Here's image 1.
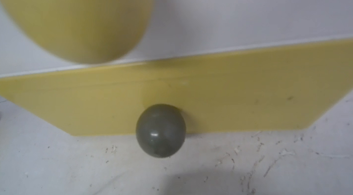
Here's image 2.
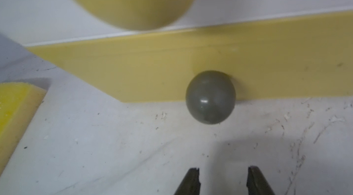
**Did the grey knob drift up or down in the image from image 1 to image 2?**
up

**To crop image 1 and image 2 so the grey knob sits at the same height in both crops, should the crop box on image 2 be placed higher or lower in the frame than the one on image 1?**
higher

